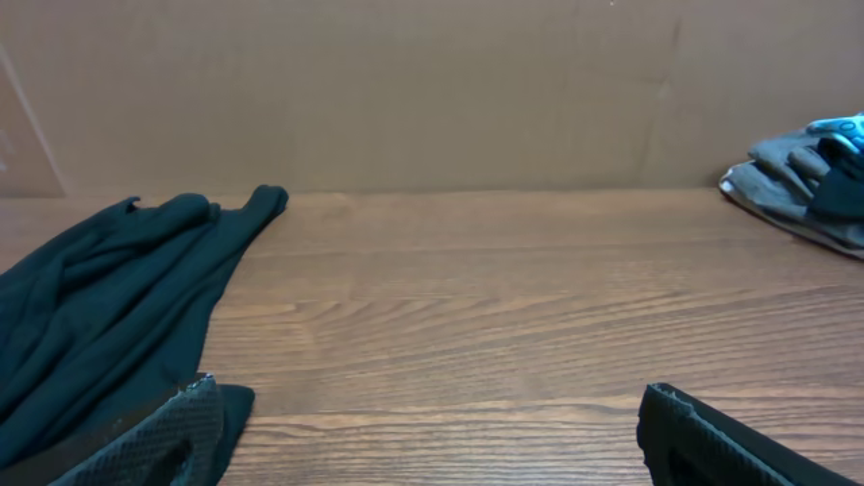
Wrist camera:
The distance between the lens and the black garment at 110,297 is 38 centimetres.
The lateral shift required before the jaws line up with the black garment at 110,297 is 28 centimetres left.
